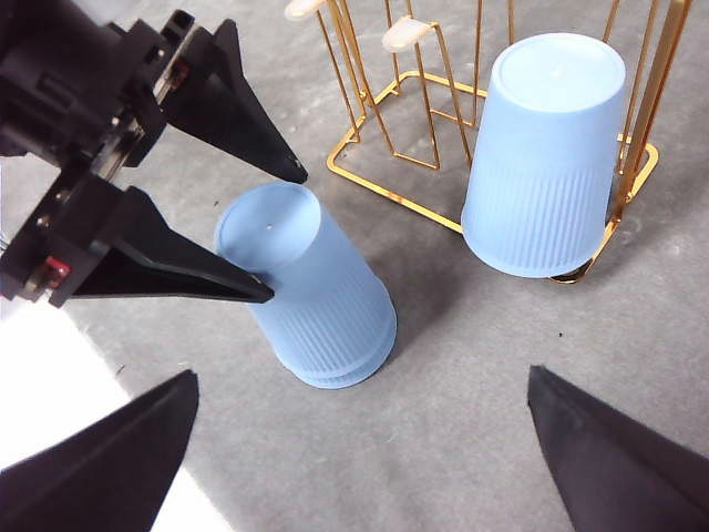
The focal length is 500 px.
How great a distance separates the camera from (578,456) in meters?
0.10

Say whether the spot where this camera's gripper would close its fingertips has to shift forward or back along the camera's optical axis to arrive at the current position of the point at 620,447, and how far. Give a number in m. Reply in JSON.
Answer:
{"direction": "back", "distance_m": 0.039}

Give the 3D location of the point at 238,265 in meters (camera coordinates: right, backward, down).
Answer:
(-0.057, -0.230, 0.000)

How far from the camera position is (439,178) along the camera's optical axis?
393mm

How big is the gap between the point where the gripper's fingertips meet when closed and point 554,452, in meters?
0.04

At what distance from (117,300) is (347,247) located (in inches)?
9.73

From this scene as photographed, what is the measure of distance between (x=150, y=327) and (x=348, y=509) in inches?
8.24

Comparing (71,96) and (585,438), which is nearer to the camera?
(585,438)

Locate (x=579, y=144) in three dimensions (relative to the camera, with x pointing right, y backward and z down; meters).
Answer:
(0.093, -0.216, -0.052)

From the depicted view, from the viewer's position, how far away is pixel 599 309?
309mm

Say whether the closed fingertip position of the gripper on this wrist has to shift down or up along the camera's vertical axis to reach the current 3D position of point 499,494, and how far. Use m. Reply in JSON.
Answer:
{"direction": "down", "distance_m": 0.095}

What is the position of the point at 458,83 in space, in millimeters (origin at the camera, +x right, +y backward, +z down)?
(83, -439, -159)

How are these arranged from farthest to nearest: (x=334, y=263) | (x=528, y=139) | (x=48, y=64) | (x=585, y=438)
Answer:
(x=334, y=263) > (x=528, y=139) > (x=48, y=64) > (x=585, y=438)

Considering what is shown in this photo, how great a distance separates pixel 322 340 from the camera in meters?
0.28

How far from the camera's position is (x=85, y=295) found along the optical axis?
0.19 m

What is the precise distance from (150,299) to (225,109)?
22.1cm

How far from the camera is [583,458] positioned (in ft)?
0.32

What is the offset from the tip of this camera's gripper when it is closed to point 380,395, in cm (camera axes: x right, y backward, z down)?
(1.0, -19.3, 5.3)

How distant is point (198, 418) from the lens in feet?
1.11

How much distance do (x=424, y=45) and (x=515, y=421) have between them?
1.166 ft

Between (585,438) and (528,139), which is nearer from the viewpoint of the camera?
(585,438)

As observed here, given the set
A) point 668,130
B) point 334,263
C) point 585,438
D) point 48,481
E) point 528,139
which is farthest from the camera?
point 668,130

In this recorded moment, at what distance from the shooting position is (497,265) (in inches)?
11.45

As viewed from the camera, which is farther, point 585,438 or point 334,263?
point 334,263

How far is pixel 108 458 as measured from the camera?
0.09 m

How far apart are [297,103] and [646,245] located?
0.33 metres

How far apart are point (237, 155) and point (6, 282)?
0.12 m
